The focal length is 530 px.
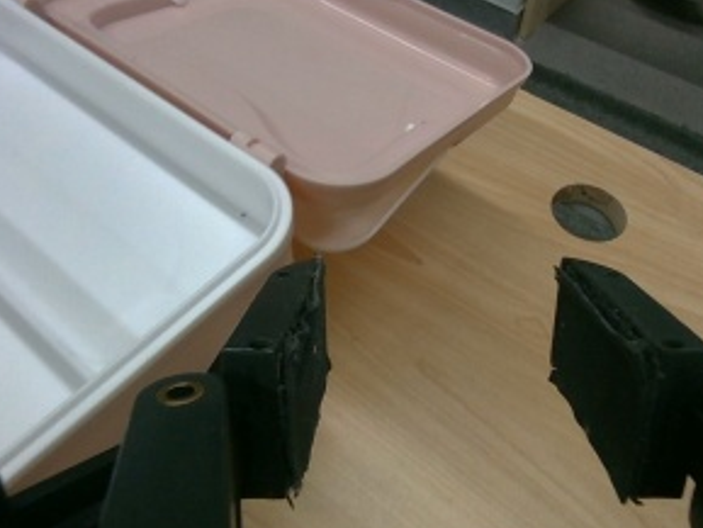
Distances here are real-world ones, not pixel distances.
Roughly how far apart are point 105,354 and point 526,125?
1.046 feet

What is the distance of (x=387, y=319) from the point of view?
288 millimetres

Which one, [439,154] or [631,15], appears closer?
[439,154]

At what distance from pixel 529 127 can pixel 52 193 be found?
0.30 metres

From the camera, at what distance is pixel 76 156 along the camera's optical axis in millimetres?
213

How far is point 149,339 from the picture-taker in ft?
0.45

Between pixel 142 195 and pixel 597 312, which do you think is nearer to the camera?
pixel 597 312

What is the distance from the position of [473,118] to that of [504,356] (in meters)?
0.12

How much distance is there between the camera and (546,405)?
25.7 centimetres

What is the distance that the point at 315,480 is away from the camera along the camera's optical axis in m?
0.24

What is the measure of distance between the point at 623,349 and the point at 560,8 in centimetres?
176.5

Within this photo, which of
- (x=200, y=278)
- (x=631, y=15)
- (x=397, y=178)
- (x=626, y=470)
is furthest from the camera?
(x=631, y=15)

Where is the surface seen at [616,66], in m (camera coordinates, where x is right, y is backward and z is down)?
(0.720, -1.371, -0.535)

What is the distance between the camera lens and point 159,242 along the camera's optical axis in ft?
0.62

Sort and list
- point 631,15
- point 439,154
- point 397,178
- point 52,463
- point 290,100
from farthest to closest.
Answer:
point 631,15 > point 290,100 > point 439,154 > point 397,178 > point 52,463

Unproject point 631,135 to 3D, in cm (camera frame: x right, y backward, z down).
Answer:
(67.8, -122.2, -31.3)

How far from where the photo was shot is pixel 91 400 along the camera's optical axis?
0.13 meters

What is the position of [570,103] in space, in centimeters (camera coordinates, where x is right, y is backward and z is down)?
(55.5, -129.3, -40.7)

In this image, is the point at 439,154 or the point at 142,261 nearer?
the point at 142,261

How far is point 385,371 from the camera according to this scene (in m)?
0.27

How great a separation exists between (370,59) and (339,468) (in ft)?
0.68

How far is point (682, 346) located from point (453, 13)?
5.318ft

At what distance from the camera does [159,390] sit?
0.225 ft
